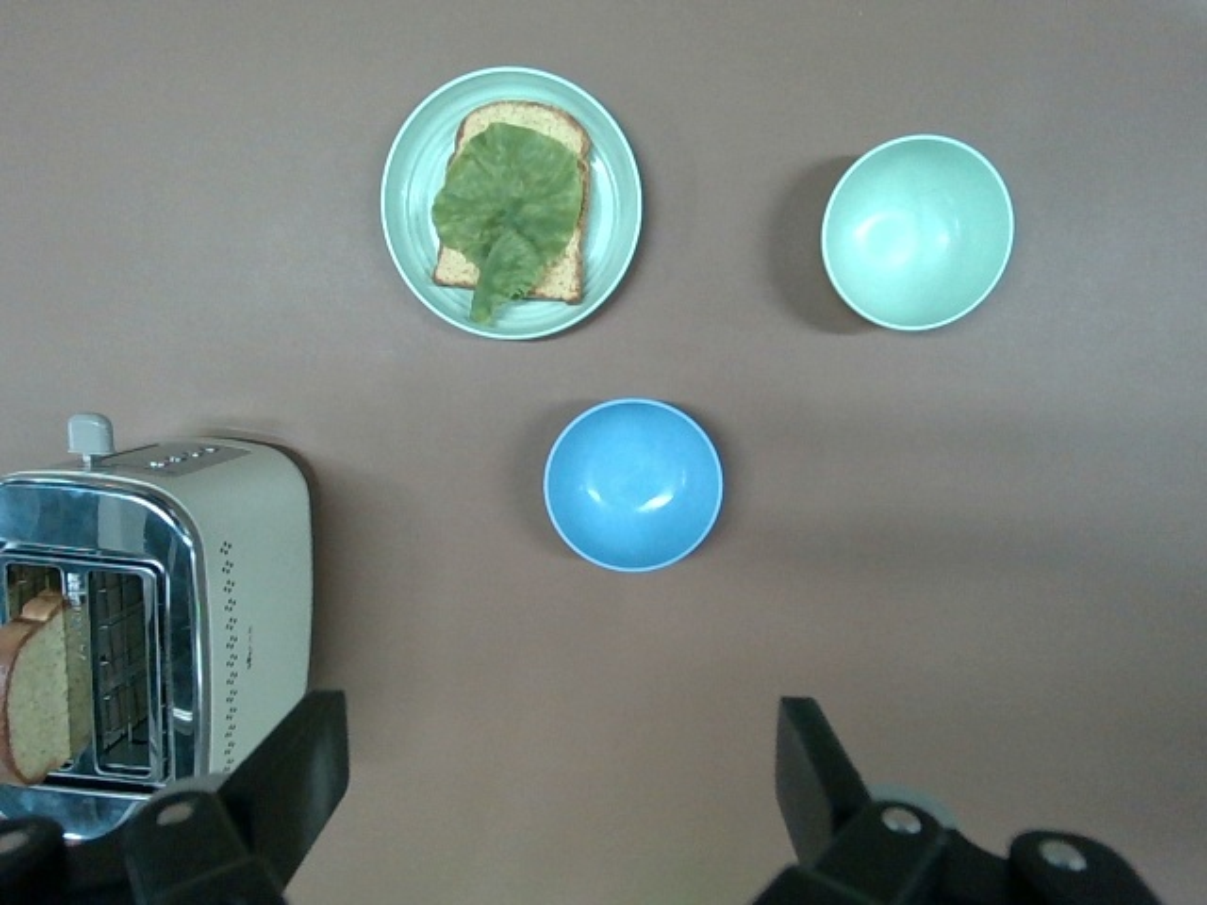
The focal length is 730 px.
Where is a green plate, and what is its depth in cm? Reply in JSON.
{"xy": [421, 151], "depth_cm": 56.4}
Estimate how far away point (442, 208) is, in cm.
55.0
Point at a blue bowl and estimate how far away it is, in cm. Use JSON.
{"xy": [634, 466], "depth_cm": 60.2}
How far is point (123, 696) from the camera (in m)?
0.496
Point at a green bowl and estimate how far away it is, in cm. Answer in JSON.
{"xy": [919, 215], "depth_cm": 55.8}
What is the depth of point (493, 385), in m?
0.604
